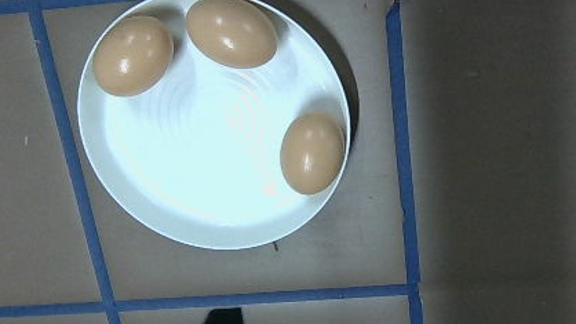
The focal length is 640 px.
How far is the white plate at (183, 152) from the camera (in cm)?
43.4
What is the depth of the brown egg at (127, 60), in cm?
40.0
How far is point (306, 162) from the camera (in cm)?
40.5
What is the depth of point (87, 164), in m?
0.457
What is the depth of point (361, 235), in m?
0.465
